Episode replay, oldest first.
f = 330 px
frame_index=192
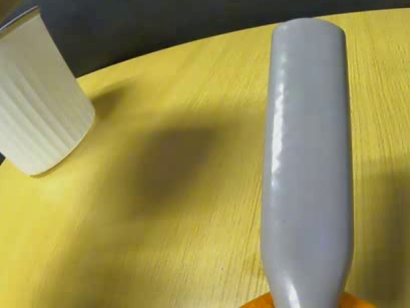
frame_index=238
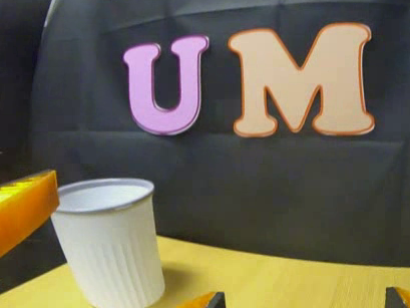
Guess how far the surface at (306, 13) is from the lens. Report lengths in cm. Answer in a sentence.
The distance between the camera and the surface at (306, 13) comes out to 58.4 cm.
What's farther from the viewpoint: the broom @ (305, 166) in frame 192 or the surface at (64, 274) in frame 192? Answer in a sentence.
When the broom @ (305, 166) in frame 192 and the surface at (64, 274) in frame 192 are compared by camera distance, the farther is the surface at (64, 274) in frame 192.
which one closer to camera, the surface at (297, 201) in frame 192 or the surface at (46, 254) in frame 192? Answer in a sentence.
Of the surface at (297, 201) in frame 192 and the surface at (46, 254) in frame 192, the shallower in depth is the surface at (297, 201) in frame 192.
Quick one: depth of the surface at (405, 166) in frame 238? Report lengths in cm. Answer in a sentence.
The range from the camera to the surface at (405, 166) in frame 238 is 54.5 cm.
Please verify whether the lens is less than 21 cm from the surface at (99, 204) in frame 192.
nope
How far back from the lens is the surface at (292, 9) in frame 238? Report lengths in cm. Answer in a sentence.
The surface at (292, 9) in frame 238 lies at roughly 59.7 cm from the camera.
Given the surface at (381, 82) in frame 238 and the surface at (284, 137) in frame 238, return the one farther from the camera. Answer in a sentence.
Of the pair the surface at (381, 82) in frame 238 and the surface at (284, 137) in frame 238, the one farther out is the surface at (284, 137) in frame 238.
